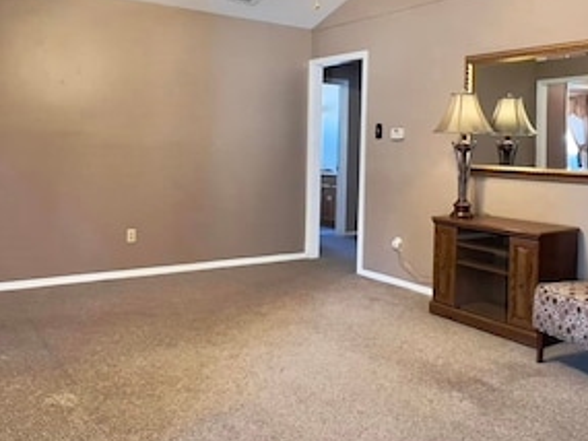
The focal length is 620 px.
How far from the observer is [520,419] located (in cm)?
284

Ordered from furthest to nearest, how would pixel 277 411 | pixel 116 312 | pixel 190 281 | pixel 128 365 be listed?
1. pixel 190 281
2. pixel 116 312
3. pixel 128 365
4. pixel 277 411

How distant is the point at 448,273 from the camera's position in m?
4.38

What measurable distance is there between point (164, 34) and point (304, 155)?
6.22ft

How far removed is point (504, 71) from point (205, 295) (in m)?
2.86

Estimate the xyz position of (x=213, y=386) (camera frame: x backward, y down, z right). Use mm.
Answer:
(-3213, 822, -394)

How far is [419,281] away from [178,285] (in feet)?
6.70

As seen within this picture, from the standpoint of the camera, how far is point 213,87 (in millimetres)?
5861

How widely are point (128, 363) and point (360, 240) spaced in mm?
2870

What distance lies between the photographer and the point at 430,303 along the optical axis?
4.64m

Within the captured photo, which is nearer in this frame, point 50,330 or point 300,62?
point 50,330

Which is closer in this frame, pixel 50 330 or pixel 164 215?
pixel 50 330

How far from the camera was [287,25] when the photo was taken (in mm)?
6188

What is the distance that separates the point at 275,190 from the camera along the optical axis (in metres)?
6.38

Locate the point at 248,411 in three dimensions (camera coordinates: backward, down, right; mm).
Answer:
(-2930, 863, -198)

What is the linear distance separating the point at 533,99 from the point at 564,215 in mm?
823

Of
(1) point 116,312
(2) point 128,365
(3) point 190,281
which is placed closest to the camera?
(2) point 128,365

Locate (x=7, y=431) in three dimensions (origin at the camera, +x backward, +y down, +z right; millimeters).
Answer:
(-2735, 870, -1189)

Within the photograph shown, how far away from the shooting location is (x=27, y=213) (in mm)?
5115

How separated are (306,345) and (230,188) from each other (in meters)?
2.59

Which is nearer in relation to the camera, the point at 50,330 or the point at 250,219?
the point at 50,330

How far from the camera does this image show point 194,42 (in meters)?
5.70

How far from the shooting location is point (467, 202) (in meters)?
4.51
